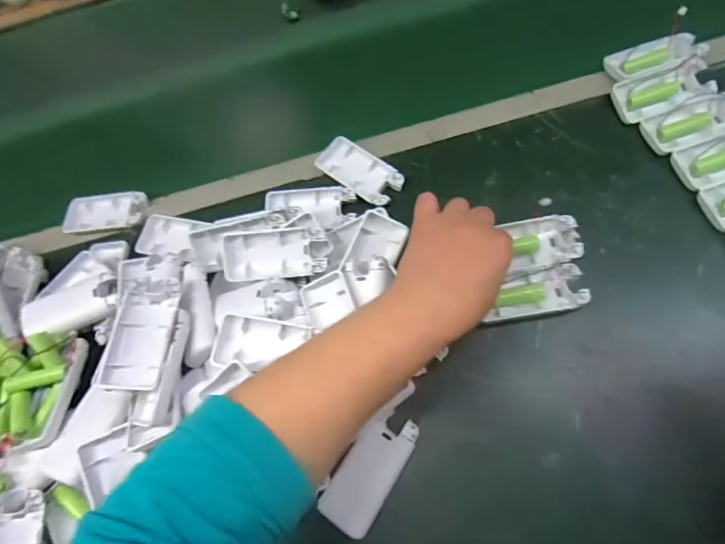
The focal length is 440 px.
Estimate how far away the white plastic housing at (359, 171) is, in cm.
47.0
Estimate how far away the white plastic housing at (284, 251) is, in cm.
41.3
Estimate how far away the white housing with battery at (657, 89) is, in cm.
45.2
